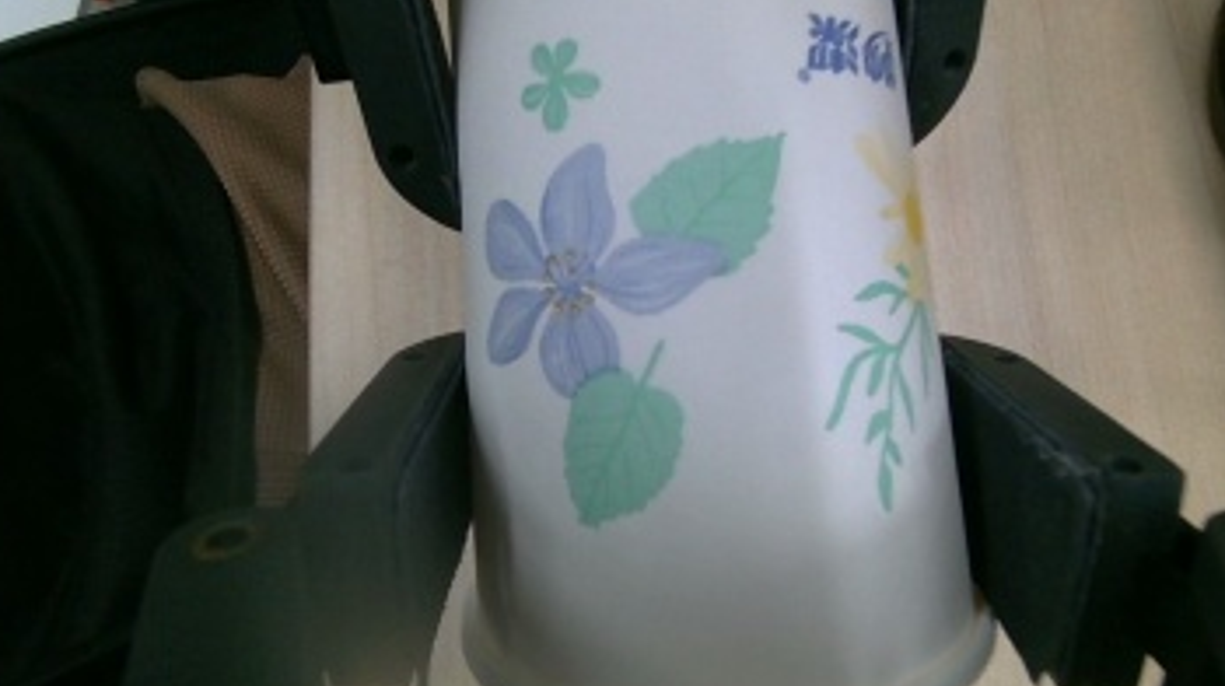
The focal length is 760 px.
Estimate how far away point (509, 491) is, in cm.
6.7
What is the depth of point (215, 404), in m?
0.238
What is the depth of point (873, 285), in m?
0.064
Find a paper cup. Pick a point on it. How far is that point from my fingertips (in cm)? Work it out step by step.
Where the fingertips would meet: at (692, 382), depth ≈ 11.2 cm
Paper cup: at (722, 607), depth ≈ 5.9 cm
Forward = object depth − fingertip depth = 5.9 − 11.2 = -5.3 cm
Right of the fingertips ≈ -0.2 cm
Down from the fingertips ≈ 1.4 cm
Distance = √(forward² + right² + down²) = √((-5.3)² + (-0.2)² + 1.4²) = 5.5 cm
